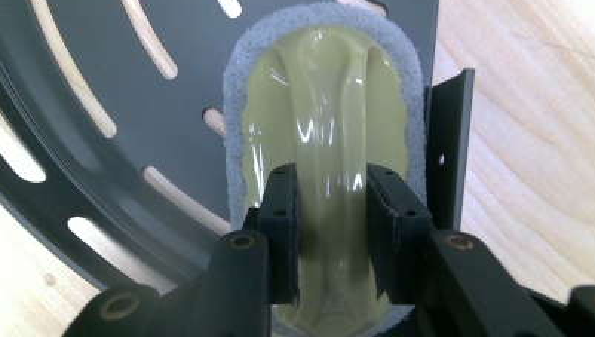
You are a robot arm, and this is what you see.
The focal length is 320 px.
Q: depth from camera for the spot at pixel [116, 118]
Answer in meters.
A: The spot at pixel [116, 118] sits about 0.153 meters away.
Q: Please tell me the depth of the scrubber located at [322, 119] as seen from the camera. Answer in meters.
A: Around 0.088 meters.
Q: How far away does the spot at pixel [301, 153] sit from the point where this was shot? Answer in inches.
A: Depth: 3.5 inches.
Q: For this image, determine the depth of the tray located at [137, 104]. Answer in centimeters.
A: 15.2 centimeters from the camera.
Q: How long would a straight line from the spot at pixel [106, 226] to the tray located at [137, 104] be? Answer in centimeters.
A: About 6.0 centimeters apart.
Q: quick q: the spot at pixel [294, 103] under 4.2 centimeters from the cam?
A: No.
